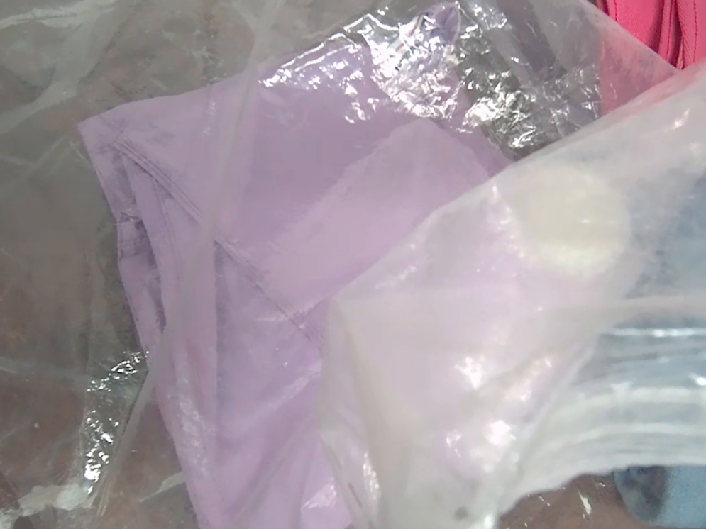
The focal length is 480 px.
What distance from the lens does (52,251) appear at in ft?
0.95

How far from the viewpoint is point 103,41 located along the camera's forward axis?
33.4cm

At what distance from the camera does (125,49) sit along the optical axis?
33.5 centimetres

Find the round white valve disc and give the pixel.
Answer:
(570, 229)

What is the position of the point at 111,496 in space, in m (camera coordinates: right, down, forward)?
(-0.121, 0.111, 0.253)

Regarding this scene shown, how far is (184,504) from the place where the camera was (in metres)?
0.26

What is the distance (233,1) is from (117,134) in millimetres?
124

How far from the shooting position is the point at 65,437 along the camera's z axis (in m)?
0.26

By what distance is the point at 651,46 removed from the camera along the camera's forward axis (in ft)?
1.03

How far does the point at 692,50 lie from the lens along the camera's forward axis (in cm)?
29.5

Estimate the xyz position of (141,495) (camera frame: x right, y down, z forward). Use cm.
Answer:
(-10.7, 11.2, 25.5)

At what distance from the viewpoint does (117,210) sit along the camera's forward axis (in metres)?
0.30
